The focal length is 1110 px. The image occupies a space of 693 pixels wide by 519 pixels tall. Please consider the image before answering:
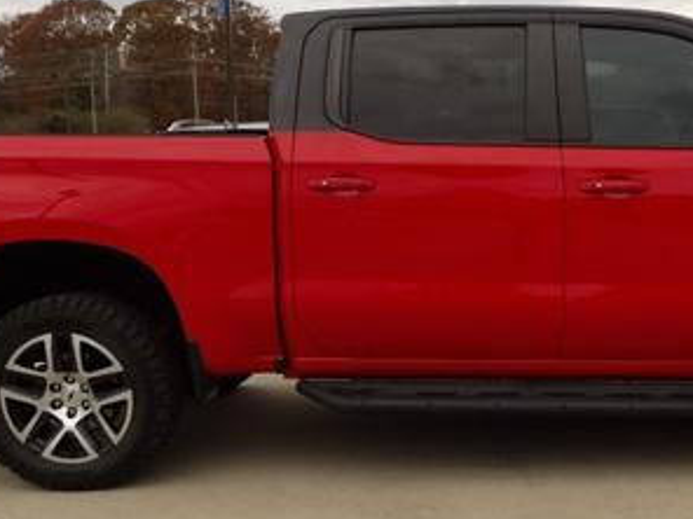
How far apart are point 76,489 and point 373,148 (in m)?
1.90

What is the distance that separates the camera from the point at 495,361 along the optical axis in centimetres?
453

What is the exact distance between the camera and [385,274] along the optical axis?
4.48m

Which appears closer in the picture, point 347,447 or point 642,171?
point 642,171

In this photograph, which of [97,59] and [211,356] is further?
[97,59]

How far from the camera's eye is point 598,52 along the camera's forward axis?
14.8 ft

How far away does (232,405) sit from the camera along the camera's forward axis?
20.4 feet

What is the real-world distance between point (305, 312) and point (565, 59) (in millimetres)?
1472

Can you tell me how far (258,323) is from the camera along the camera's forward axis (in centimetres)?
460

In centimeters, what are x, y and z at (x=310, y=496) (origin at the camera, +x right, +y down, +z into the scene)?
(-15, 98, 455)

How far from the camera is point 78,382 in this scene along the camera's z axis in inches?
186

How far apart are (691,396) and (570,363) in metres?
0.51

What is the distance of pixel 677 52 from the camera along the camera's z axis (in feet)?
14.6

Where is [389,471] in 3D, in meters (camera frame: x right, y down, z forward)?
(0.19, 0.93, 4.82)

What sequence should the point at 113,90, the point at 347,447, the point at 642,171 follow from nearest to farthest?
the point at 642,171, the point at 347,447, the point at 113,90

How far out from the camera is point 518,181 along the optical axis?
436cm

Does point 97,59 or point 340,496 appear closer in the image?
point 340,496

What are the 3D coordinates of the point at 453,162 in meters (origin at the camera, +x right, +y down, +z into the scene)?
(0.42, -0.38, 4.41)

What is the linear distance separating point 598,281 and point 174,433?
214cm

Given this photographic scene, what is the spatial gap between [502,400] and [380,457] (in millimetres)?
868

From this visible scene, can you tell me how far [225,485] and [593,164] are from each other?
6.72ft

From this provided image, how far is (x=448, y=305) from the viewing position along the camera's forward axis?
4.45 meters

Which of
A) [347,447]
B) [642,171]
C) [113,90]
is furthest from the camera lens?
[113,90]
